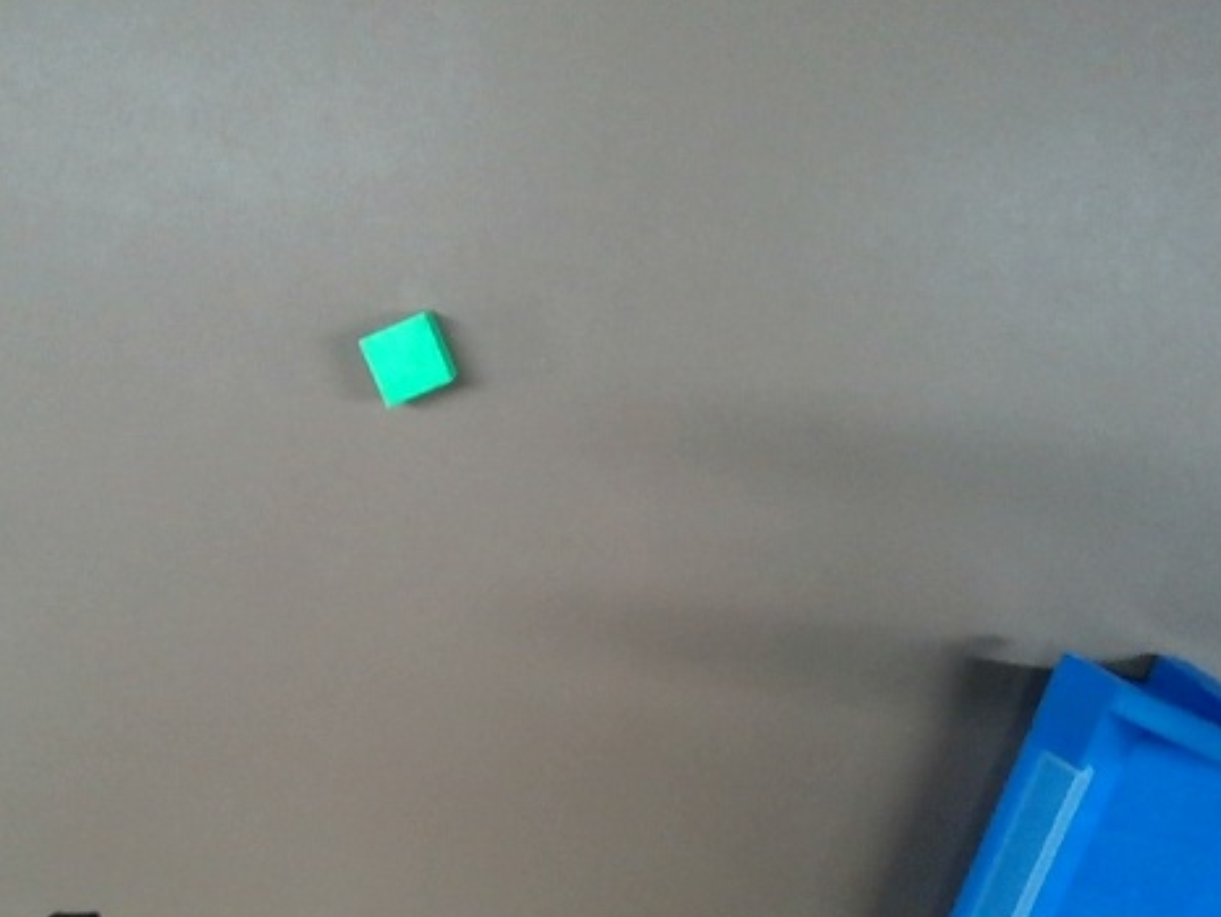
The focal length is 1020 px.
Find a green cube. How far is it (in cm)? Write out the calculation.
Position in the image: (410, 357)
Opposite edges: (374, 374), (444, 345)
Size in the image = √((444 - 374)² + (374 - 345)²) = 76 px
Actual size ≈ 3.6 cm
Distance = focal length × actual size / size in the image = 1020 × 3.6 / 76 = 48.3 cm
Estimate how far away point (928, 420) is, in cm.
50.0
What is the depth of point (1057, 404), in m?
0.493
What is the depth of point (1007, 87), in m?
0.453
